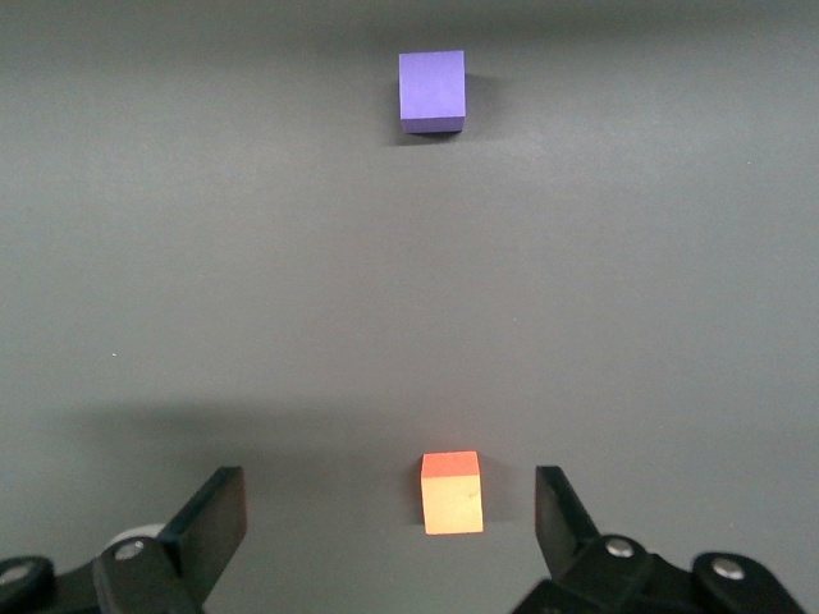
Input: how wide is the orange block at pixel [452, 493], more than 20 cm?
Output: No
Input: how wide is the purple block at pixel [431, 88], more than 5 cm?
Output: Yes
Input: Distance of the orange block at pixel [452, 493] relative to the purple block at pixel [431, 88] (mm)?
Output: About 400 mm
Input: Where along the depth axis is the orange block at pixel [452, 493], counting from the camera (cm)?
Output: About 50.9 cm
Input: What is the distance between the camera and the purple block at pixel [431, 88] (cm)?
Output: About 46.4 cm
